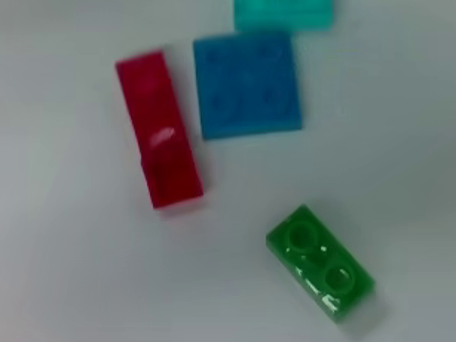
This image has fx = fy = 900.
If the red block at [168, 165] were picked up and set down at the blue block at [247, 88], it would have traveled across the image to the right.
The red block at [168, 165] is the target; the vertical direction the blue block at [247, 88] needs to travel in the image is down.
